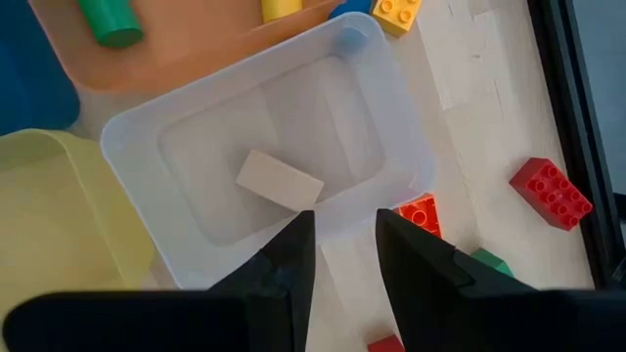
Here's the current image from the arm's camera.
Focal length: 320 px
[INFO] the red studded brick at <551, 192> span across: 3.8 cm
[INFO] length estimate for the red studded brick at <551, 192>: 6.8 cm
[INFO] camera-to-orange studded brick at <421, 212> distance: 26.4 cm
